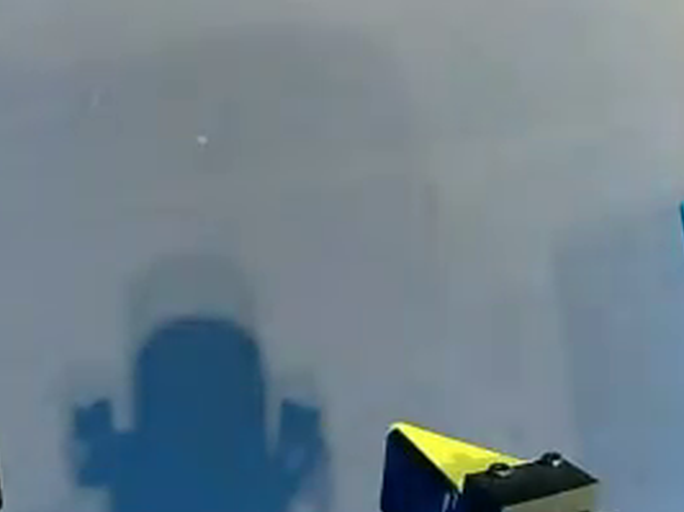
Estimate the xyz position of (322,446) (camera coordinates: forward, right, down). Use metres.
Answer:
(0.276, -0.007, 0.100)

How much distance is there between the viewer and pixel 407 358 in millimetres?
292

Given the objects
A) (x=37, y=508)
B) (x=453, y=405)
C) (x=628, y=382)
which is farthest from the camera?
(x=628, y=382)

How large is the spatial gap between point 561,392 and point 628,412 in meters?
0.070

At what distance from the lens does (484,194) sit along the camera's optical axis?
0.313m

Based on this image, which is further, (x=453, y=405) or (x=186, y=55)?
(x=453, y=405)

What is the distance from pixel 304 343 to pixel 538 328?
146 millimetres

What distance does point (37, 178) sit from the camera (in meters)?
0.248

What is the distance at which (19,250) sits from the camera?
24.3cm

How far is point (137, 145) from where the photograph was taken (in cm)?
26.4

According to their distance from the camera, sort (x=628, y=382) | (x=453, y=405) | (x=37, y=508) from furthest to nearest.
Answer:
1. (x=628, y=382)
2. (x=453, y=405)
3. (x=37, y=508)

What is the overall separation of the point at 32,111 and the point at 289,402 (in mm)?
209

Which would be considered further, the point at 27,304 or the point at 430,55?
the point at 430,55

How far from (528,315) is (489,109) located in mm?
124

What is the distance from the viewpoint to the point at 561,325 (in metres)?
0.321

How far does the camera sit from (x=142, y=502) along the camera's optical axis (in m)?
0.249

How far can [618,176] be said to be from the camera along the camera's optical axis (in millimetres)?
344

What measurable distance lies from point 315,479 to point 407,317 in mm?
99

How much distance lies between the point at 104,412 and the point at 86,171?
0.127 metres

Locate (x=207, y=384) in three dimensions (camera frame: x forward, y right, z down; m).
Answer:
(0.263, -0.066, 0.066)

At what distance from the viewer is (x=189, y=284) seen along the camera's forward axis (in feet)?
0.869

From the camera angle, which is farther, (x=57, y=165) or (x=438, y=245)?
(x=438, y=245)

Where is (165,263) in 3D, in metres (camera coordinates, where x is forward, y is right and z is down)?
(0.263, -0.088, 0.004)
